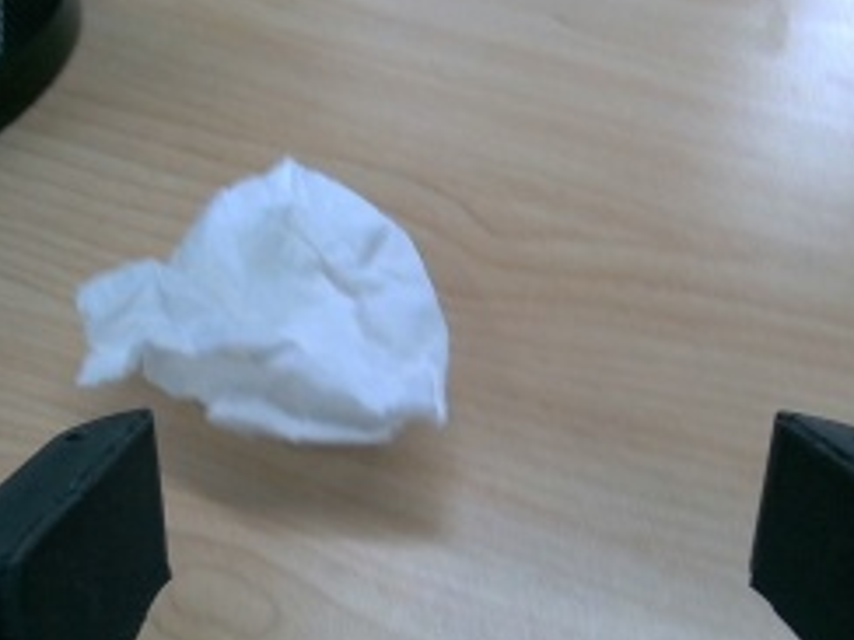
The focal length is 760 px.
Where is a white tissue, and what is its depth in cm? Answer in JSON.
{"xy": [285, 330], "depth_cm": 15.3}
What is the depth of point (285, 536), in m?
0.160
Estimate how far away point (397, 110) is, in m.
0.241
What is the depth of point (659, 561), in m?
0.152
